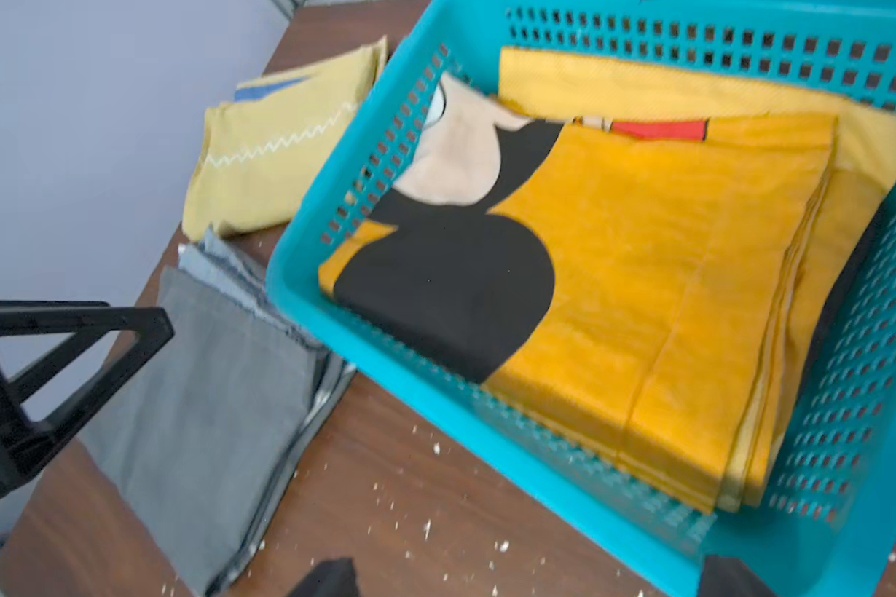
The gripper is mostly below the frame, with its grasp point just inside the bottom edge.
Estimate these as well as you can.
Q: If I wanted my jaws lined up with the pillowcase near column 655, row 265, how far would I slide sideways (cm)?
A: Right 9.1cm
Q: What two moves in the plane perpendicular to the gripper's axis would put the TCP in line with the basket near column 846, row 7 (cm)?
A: Right 16.3cm, up 10.3cm
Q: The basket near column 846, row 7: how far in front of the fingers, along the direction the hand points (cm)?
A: Approximately 20.1cm
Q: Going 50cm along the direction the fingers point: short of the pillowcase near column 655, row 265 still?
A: No
